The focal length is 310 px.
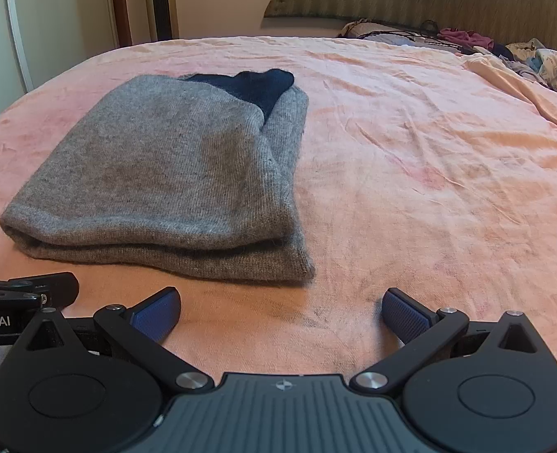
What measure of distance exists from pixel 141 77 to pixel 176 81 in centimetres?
4.2

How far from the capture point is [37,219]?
0.152 metres

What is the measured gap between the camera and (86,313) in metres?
0.126

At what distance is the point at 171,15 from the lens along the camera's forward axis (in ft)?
3.366

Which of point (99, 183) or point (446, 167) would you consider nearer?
point (99, 183)

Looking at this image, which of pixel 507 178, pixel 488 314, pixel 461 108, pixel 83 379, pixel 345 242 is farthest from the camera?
pixel 461 108

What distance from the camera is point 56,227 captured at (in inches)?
6.12

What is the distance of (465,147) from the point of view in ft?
0.792

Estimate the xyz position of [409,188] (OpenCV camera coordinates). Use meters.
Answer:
(0.094, -0.027, 0.204)

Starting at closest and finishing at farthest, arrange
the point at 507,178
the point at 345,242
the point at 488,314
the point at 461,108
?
the point at 488,314
the point at 345,242
the point at 507,178
the point at 461,108

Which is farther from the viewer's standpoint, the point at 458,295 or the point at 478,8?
the point at 478,8

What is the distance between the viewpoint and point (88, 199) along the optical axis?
0.568 ft

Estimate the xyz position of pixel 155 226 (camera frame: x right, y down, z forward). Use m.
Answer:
(-0.062, 0.000, 0.147)

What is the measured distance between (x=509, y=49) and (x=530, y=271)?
162.9cm

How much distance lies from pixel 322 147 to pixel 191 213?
5.01 inches

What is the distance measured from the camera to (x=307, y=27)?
121.4cm

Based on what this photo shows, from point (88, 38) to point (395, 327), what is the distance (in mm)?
1542

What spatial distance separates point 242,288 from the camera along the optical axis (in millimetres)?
151

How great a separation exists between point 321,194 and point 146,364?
0.157m

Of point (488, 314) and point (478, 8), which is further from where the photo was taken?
point (478, 8)

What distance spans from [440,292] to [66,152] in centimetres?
26.2

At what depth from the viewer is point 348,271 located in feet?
0.512

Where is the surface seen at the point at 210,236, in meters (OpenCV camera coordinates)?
(-0.032, 0.005, 0.143)
